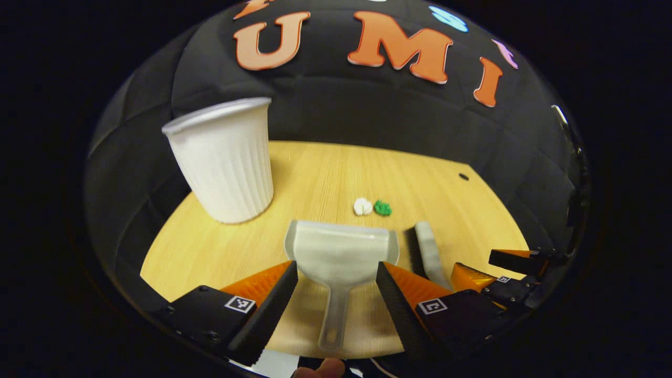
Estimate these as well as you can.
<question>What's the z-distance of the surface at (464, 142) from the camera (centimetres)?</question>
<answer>49.5</answer>
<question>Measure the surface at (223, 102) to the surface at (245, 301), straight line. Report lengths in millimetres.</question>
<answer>636</answer>
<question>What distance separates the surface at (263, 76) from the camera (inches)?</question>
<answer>14.0</answer>
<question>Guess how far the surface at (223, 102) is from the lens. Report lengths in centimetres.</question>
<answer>40.2</answer>
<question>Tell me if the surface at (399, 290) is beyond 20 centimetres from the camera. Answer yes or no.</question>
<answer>no</answer>
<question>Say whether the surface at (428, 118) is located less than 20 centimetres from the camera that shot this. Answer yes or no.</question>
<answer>no</answer>
